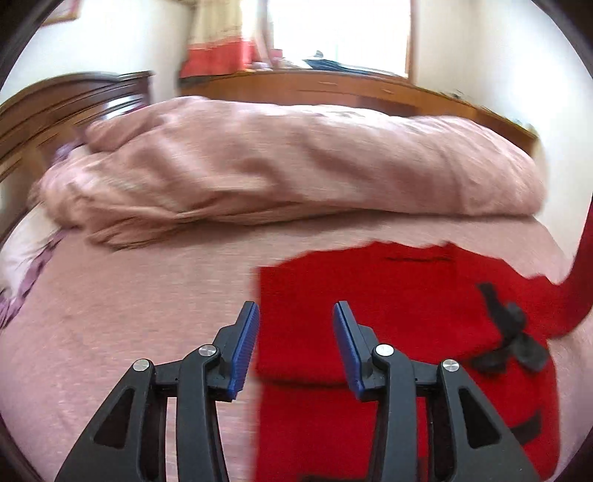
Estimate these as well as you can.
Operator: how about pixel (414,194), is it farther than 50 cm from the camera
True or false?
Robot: false
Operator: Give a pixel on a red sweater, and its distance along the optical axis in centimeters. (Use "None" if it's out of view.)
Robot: (389,315), 25.4 cm
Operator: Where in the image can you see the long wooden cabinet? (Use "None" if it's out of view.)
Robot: (315,87)
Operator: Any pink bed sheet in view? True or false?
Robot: true
